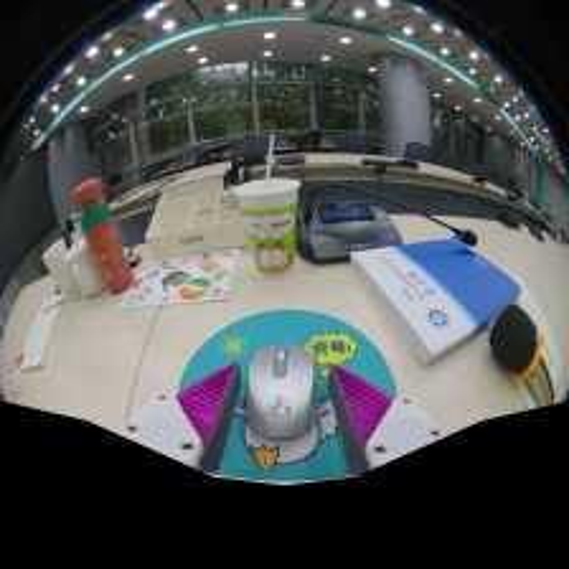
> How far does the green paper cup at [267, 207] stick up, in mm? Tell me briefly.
Its top is 135 millimeters up.
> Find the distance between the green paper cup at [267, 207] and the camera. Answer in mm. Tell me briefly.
265 millimeters from the camera.
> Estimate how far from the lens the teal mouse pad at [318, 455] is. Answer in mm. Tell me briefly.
Roughly 140 millimeters.
